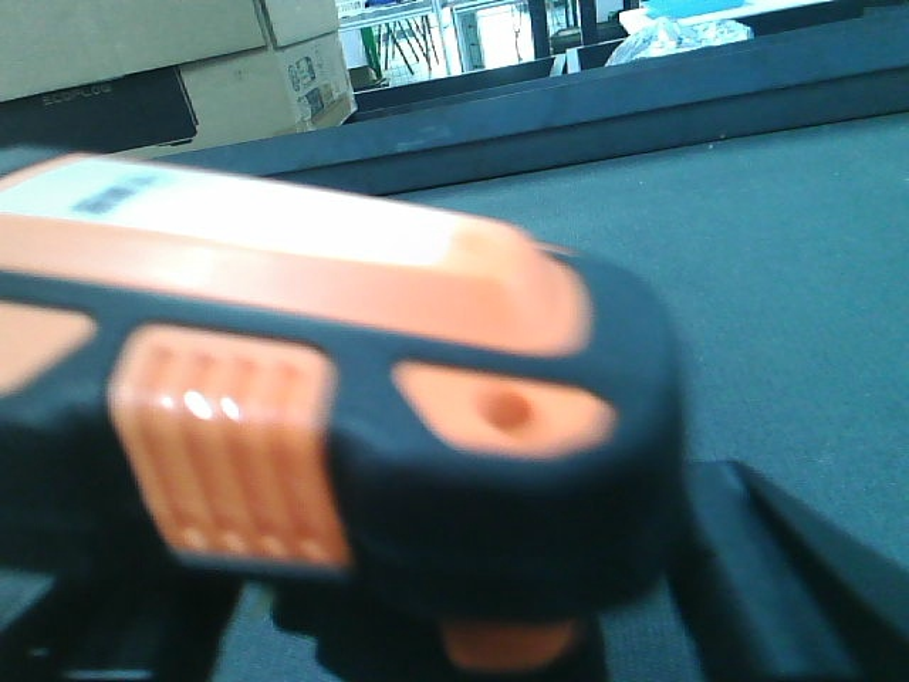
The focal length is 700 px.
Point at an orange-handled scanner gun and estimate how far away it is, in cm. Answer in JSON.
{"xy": [298, 390], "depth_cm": 6.6}
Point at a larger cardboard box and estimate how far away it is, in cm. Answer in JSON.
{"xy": [58, 43], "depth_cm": 74.7}
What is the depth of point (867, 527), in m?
0.25
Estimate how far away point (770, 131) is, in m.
0.67
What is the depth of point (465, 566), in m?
0.07
